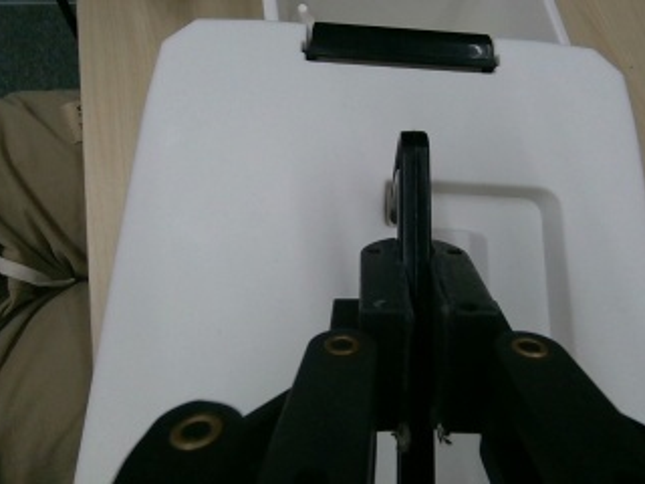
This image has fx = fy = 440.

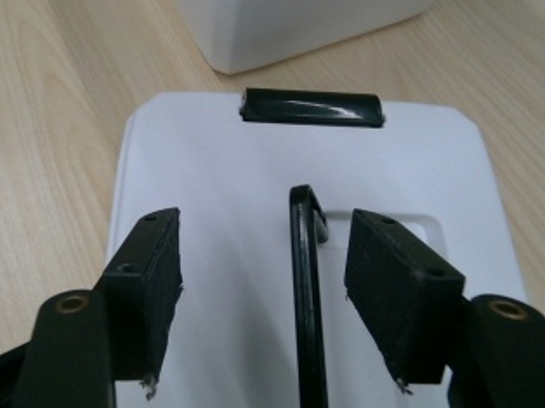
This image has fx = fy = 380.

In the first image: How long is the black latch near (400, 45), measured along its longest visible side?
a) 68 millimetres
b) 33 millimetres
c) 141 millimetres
a
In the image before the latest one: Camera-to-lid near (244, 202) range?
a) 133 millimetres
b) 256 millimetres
a
